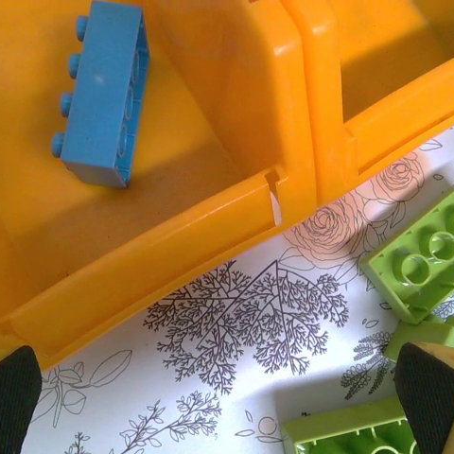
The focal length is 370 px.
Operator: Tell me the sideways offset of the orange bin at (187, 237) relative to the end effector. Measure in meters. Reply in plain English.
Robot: Looks like 0.009 metres to the left.
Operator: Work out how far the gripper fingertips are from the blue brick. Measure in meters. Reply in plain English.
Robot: My estimate: 0.100 metres.
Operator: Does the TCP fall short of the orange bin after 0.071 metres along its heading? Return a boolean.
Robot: False
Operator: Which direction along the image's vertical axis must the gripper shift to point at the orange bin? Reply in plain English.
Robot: Up, in the camera frame.
